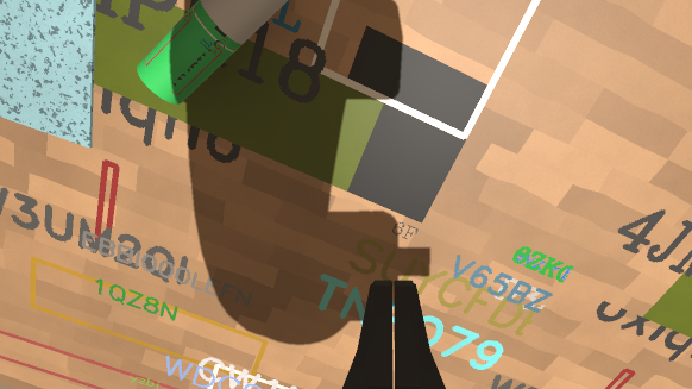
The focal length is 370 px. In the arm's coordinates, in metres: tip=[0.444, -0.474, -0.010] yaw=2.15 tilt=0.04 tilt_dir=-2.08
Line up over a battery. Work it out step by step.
Battery: pixel (215, 26)
Spot straight below the gripper: (395, 219)
Error right in the picture ~ -0.070 m
Error up in the picture ~ 0.091 m
Picture right, in the arm's axes = (cos(yaw), sin(yaw)) = (cos(2.15), sin(2.15)) = (-0.547, 0.837)
Picture up, in the arm's axes = (-sin(yaw), cos(yaw)) = (-0.837, -0.547)
Move = error right * picture right + error up * picture up = -0.070 * (-0.547, 0.837) + 0.091 * (-0.837, -0.547) = (-0.038, -0.108) m
Goal = tip + move = (0.444, -0.474) + (-0.038, -0.108) = (0.406, -0.582) m
Length of the move = sqrt((-0.038)**2 + (-0.108)**2) = 0.114 m
Lined up to begin with (within 0.02 m)? 0.114 >= 0.02, so no
